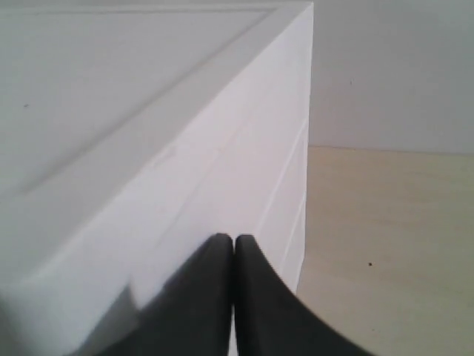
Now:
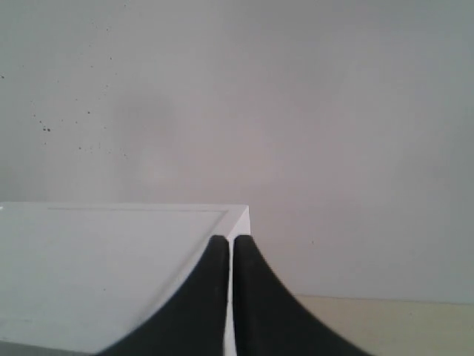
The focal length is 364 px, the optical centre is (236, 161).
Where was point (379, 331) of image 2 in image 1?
[444, 192]
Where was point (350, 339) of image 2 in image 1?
[405, 198]
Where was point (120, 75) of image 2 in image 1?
out of view
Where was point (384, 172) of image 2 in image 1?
out of view
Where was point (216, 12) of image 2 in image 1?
out of view
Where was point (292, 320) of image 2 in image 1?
on the gripper
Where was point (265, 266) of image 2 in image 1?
on the gripper
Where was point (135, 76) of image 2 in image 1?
out of view
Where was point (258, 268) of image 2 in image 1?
on the gripper
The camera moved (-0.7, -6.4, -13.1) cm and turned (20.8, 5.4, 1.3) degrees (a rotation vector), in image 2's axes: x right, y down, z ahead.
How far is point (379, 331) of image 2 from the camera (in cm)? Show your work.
Match in image 1: (444, 192)
Lens distortion: small
Without the rotation = (444, 192) rotated by (-20.8, -5.4, -1.3) degrees = (420, 326)
Disparity in x = 420 - 379 = 41 px
Pixels from centre = 420 - 236 = 184 px
Depth = (focal length × move right - pixels from centre × move ahead) / disparity = (364 × (-0.7) - 184 × (-13.1)) / 41 = (-254.8 - (-2410.4)) / 41 = 2155.6 / 41 = 52.6 cm
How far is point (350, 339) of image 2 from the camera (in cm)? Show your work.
Match in image 1: (405, 198)
Lens distortion: small
Without the rotation = (405, 198) rotated by (-20.8, -5.4, -1.3) degrees = (383, 335)
Disparity in x = 383 - 350 = 33 px
Pixels from centre = 383 - 236 = 147 px
Depth = (focal length × move right - pixels from centre × move ahead) / disparity = (364 × (-0.7) - 147 × (-13.1)) / 33 = (-254.8 - (-1925.7)) / 33 = 1670.9 / 33 = 50.6 cm
